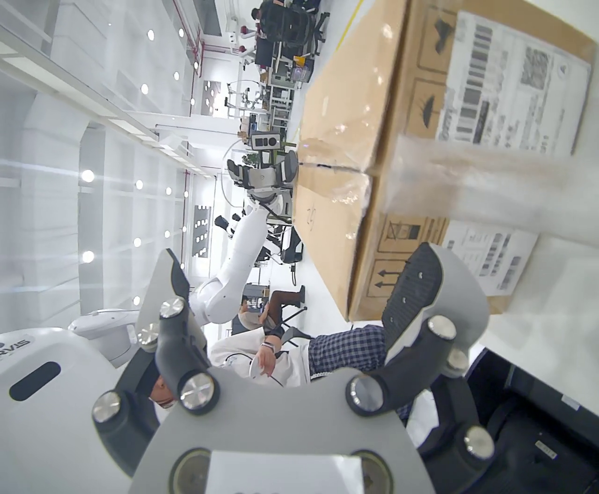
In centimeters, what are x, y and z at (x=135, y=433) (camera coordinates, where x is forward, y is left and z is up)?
(5.5, 4.1, -5.2)

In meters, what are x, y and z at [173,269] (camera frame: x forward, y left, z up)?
(0.100, 0.053, -0.014)

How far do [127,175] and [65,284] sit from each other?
2.606 m

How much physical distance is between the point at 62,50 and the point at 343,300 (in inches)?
216.43

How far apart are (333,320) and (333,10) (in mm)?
4123

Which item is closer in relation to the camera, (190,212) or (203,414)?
(203,414)

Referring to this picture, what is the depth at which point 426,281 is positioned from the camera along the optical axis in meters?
0.077

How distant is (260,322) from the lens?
9.519 feet

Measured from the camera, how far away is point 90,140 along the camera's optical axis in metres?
4.194

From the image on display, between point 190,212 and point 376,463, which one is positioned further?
point 190,212

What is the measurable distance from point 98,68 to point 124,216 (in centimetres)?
293.9

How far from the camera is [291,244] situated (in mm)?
3402

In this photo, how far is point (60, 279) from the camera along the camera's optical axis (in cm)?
384.0

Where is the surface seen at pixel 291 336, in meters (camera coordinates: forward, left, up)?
(1.103, -0.001, -0.487)

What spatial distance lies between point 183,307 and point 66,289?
573.3cm

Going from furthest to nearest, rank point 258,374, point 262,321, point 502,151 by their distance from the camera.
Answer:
1. point 262,321
2. point 258,374
3. point 502,151

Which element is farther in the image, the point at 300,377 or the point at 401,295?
the point at 300,377

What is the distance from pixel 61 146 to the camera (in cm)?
365.1

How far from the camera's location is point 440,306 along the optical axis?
69 millimetres

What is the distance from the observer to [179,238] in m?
6.879

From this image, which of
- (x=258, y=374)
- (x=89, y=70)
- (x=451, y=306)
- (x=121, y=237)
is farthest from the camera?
(x=121, y=237)

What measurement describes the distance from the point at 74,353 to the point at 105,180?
225.05 inches

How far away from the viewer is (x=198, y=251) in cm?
685.1
